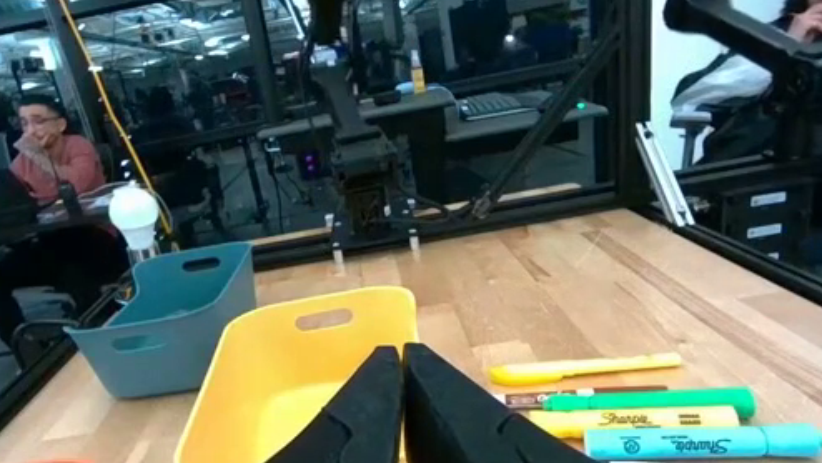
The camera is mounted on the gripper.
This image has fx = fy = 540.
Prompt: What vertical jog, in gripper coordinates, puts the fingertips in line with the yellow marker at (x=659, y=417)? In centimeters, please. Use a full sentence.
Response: In the gripper's frame, the vertical correction needed to align with the yellow marker at (x=659, y=417) is 13.6 centimeters down.

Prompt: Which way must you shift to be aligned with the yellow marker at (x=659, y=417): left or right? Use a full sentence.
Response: The yellow marker at (x=659, y=417) lies to the gripper's right.

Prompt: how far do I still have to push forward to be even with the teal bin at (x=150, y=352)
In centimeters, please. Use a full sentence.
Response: Only counting the approach direction, the teal bin at (x=150, y=352) is forward of the fingertip plane by 31.6 centimeters.

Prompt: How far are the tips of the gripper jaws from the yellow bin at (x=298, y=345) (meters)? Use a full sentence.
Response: Measured at the fingertips, my distance to the yellow bin at (x=298, y=345) is 0.338 meters.

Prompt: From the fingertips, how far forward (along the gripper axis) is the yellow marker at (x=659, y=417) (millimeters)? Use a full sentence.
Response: Only counting the approach direction, the yellow marker at (x=659, y=417) is forward of the fingertip plane by 178 millimeters.

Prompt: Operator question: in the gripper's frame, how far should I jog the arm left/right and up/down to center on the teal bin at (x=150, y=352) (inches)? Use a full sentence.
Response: To center the teal bin at (x=150, y=352) on the tool axis, the gripper moves 7.3 inches to the left and 6.5 inches down.

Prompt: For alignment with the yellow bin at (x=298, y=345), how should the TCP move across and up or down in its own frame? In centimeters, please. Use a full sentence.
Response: The sideways and vertical offset from the gripper's axis to the yellow bin at (x=298, y=345) is 5.5 centimeters to the left and 14.9 centimeters down.

